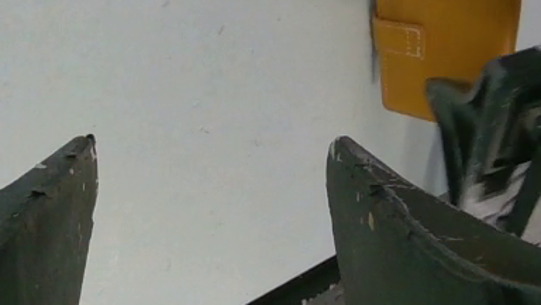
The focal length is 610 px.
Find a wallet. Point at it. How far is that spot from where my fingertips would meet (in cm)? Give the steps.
Where the fingertips would meet: at (211, 155), depth ≈ 14.9 cm
Wallet: at (450, 13), depth ≈ 31.8 cm
Ahead = object depth − fingertip depth = 31.8 − 14.9 = 16.9 cm
Right of the fingertips ≈ 12.3 cm
Down from the fingertips ≈ -5.2 cm
Straight-line distance = √(ahead² + right² + down²) = √(16.9² + 12.3² + (-5.2)²) = 21.5 cm
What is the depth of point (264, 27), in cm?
28.4
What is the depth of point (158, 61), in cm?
24.0
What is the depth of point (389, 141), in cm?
42.2
